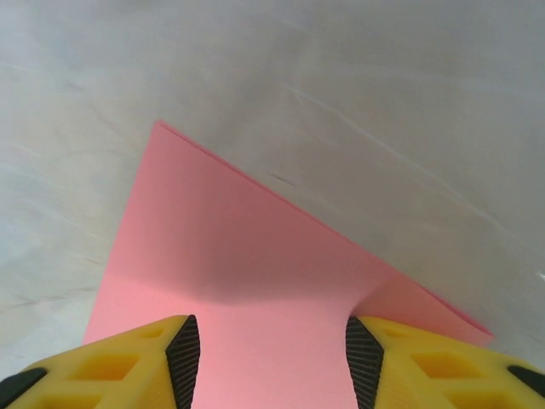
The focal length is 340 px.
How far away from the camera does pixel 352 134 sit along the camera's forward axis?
0.072 m

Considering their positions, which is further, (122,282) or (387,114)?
(122,282)

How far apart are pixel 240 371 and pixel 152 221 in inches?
2.28

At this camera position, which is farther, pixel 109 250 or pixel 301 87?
pixel 109 250

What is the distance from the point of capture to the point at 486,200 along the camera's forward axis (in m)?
0.069

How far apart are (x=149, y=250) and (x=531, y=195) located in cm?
9.7

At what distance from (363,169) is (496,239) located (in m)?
0.032

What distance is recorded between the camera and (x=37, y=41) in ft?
0.282

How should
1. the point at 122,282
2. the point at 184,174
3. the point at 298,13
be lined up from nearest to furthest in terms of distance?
the point at 298,13, the point at 184,174, the point at 122,282

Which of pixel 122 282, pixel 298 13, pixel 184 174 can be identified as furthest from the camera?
pixel 122 282

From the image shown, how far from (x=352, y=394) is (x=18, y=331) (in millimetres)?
138

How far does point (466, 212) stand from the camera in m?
0.071

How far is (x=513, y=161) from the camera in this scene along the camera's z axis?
0.214ft

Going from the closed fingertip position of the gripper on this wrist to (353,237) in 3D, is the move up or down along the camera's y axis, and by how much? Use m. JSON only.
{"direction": "up", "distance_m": 0.027}

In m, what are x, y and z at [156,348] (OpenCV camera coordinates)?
(-0.024, 0.030, 0.071)

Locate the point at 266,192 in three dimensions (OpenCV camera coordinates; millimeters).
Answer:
(0, -3, 83)

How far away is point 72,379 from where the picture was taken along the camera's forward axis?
0.061 m

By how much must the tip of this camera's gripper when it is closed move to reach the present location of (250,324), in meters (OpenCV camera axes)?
(-0.007, 0.001, 0.008)

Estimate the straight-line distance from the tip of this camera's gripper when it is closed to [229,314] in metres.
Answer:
0.016

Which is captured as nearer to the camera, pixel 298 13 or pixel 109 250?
pixel 298 13

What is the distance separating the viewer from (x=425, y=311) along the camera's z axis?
0.272 ft

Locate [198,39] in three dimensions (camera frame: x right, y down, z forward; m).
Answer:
(-0.016, -0.037, 0.074)

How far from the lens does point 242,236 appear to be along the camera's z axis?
90 mm

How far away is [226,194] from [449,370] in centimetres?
6.3

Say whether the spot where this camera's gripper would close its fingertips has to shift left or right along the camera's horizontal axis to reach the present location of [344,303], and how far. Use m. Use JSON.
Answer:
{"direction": "right", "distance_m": 0.019}

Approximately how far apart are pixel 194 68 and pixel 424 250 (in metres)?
0.068

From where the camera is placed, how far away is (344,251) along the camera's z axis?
8.3cm
